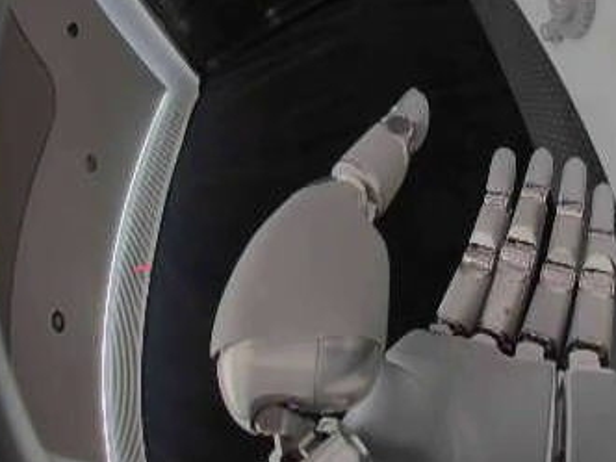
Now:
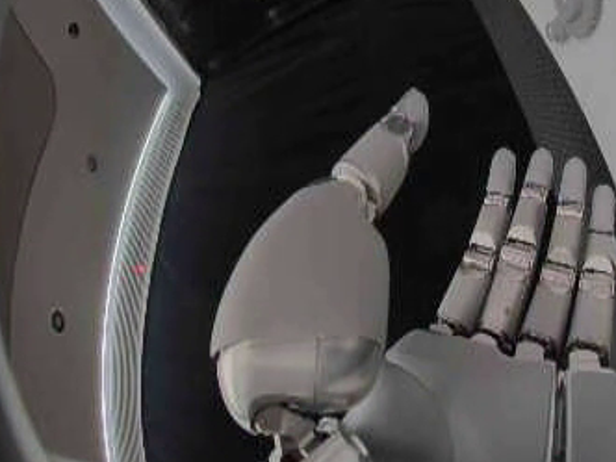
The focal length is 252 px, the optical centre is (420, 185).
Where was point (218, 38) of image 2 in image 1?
[217, 37]
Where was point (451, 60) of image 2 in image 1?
[450, 60]
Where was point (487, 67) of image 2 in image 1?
[485, 67]
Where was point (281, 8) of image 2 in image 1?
[279, 7]
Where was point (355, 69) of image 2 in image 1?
[354, 69]
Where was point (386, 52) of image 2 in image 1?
[385, 52]
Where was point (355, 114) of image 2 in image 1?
[354, 113]
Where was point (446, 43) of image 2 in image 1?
[444, 43]
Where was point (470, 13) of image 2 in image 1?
[468, 13]
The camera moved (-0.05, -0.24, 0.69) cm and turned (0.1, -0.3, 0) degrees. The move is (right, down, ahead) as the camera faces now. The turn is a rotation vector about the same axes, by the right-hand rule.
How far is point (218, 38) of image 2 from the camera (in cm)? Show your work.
Same point in image 1: (217, 37)
Lens distortion: too large to triangulate
Depth ~ 139.5 cm
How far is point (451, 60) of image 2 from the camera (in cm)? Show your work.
Same point in image 1: (450, 60)
Lens distortion: too large to triangulate
Depth ~ 111.5 cm
